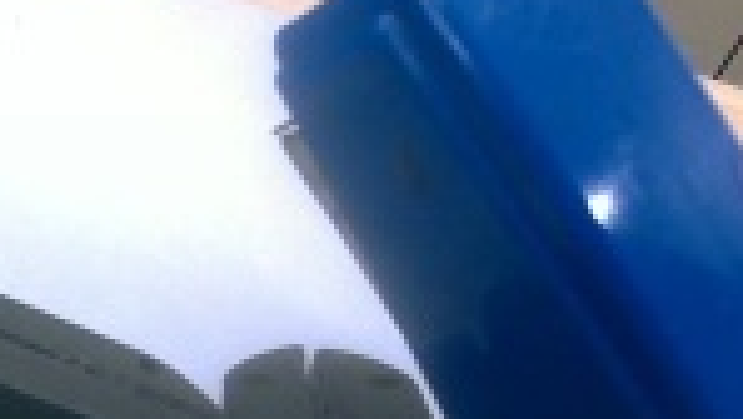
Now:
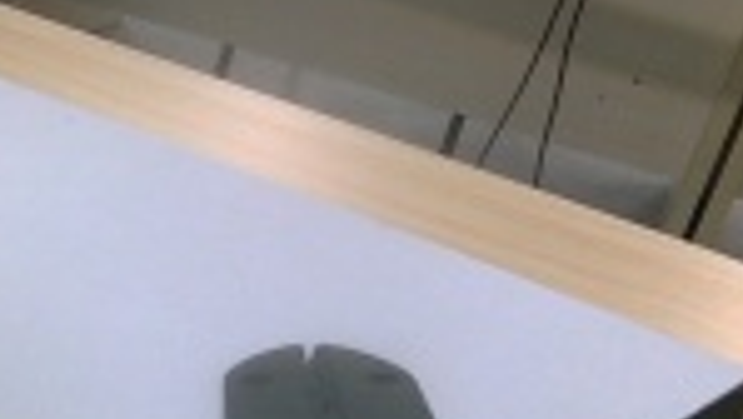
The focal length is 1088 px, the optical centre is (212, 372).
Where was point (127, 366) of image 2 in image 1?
hidden
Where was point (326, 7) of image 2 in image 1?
out of view
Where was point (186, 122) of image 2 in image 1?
hidden
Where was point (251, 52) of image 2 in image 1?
out of view
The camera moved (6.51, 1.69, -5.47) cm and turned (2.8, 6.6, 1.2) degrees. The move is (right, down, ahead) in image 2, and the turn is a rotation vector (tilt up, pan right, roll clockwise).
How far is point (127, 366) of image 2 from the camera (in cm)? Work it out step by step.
Same point in image 1: hidden, so can't triangulate
Depth by eye ≈ 25.8 cm
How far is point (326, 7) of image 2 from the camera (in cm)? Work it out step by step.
Same point in image 1: out of view, so can't triangulate
Depth by eye ≈ 141.9 cm
